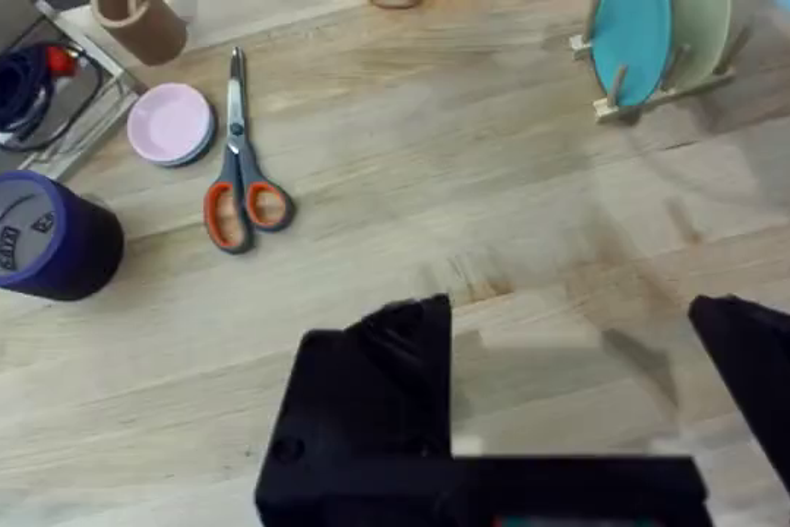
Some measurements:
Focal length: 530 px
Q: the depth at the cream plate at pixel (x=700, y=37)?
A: 41.1cm
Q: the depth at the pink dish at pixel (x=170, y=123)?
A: 50.7cm
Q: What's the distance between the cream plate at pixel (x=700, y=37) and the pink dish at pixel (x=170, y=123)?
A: 47.1cm
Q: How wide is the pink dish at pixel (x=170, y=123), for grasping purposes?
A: 7.9cm
